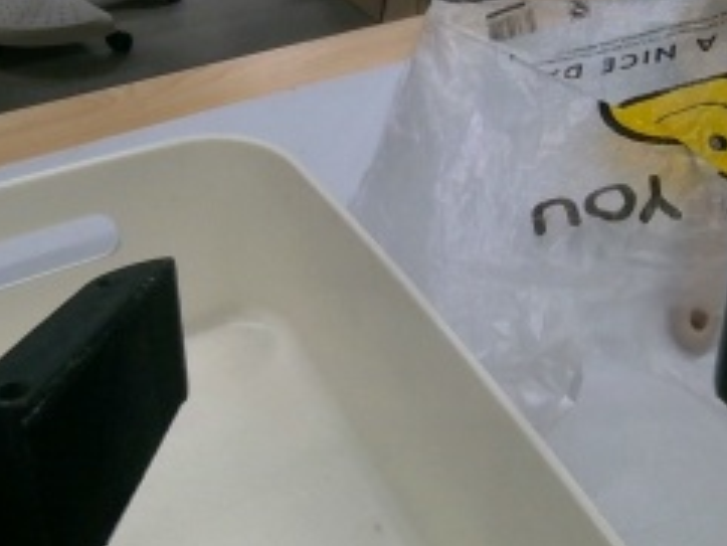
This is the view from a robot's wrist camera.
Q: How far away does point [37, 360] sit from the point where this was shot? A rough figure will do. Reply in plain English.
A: Estimated at 3 inches.
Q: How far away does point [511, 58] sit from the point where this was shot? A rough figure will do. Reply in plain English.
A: Estimated at 17 inches.
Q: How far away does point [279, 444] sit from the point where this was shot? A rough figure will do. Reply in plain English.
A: Estimated at 10 inches.
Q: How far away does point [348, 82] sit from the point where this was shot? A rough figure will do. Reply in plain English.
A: Estimated at 18 inches.
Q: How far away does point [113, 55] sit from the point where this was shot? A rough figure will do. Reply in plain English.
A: Estimated at 67 inches.
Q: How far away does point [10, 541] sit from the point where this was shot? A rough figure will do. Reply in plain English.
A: Estimated at 3 inches.
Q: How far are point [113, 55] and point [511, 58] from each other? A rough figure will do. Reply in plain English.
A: About 60 inches, straight-line.
